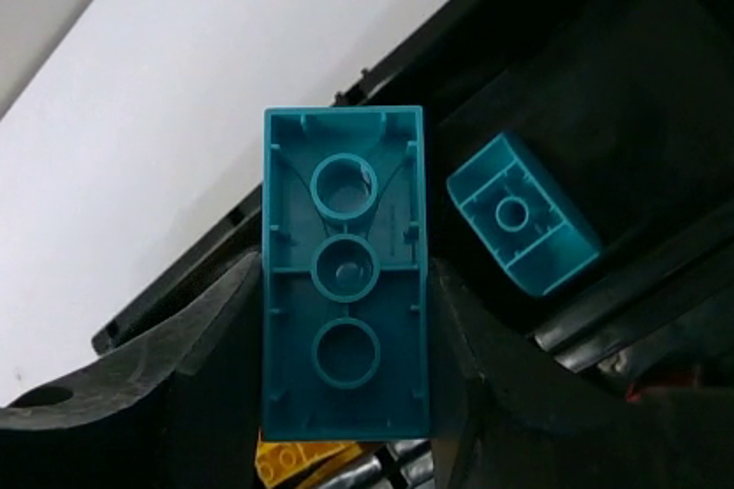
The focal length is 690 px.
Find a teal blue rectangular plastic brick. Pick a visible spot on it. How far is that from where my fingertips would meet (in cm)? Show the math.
Where the fingertips would meet: pixel (347, 273), depth ≈ 14.9 cm
Teal blue rectangular plastic brick: pixel (345, 375), depth ≈ 12.7 cm
Forward = object depth − fingertip depth = 12.7 − 14.9 = -2.2 cm
Right of the fingertips ≈ 0.1 cm
Down from the fingertips ≈ 1.6 cm
Straight-line distance = √(forward² + right² + down²) = √((-2.2)² + 0.1² + 1.6²) = 2.7 cm
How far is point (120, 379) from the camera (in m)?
0.082
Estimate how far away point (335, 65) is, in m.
0.355
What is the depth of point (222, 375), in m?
0.098
